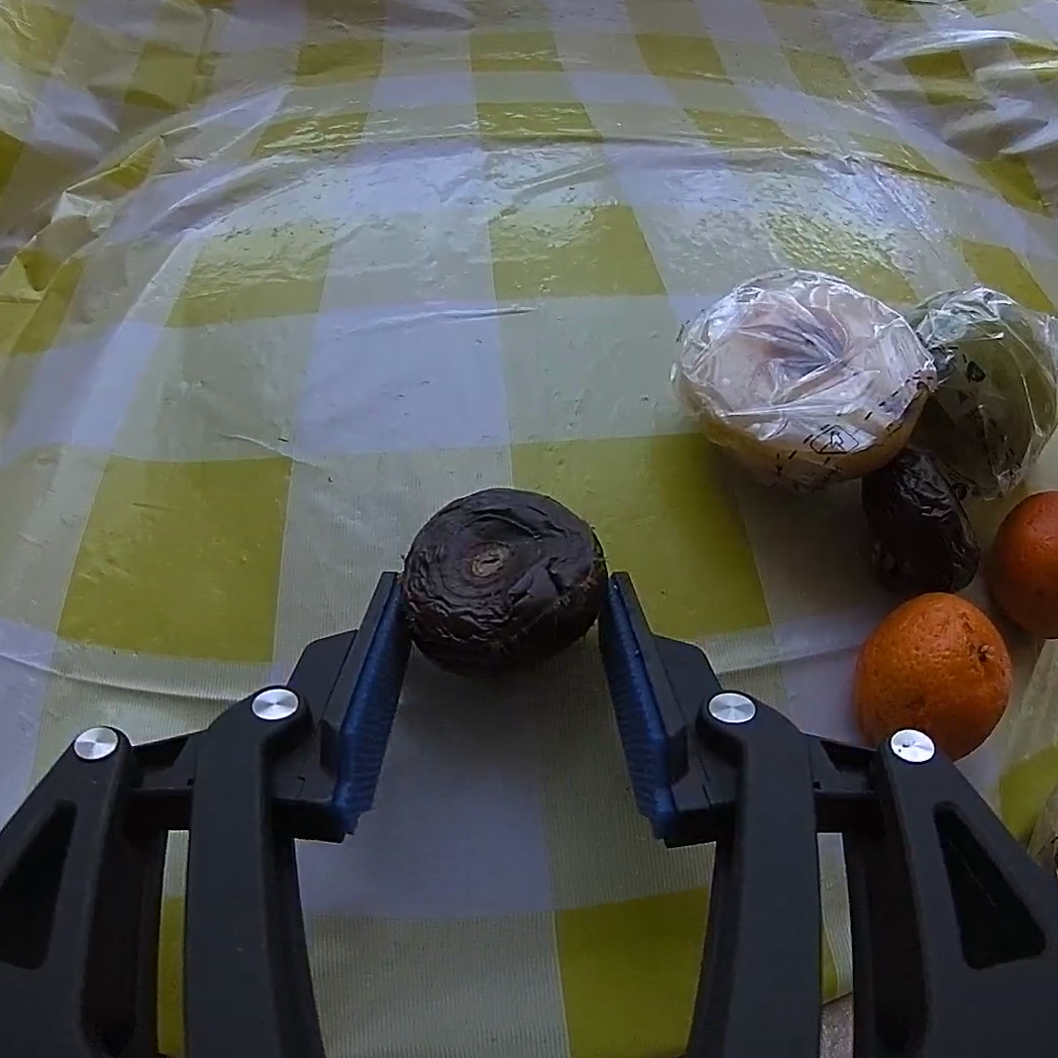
Question: Seen in the photo, is the dark fruit at (505, 578) positioned left or right of the larger orange at (935, 667)? Answer in JSON.
Answer: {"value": "left"}

Question: what's the camera-frame offset from the larger orange at (935, 667) to the yellow checked plastic cloth at (203, 233) (left/right, up/down, forward/back)? Answer in cm. Positive means right and up and forward. Answer in JSON.
Answer: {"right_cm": -20.6, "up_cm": 12.8, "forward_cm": 12.4}

Question: If the yellow checked plastic cloth at (203, 233) is the reference, is the dark fruit at (505, 578) closer to the camera or farther away? Answer in JSON.
Answer: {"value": "closer"}

Question: Considering only the image's vertical axis, to reach the yellow checked plastic cloth at (203, 233), which way does the dark fruit at (505, 578) need to move? Answer in JSON.
Answer: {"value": "up"}

Question: For grasp planning: is the width of the dark fruit at (505, 578) less than 6 cm? Answer in JSON.
Answer: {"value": true}

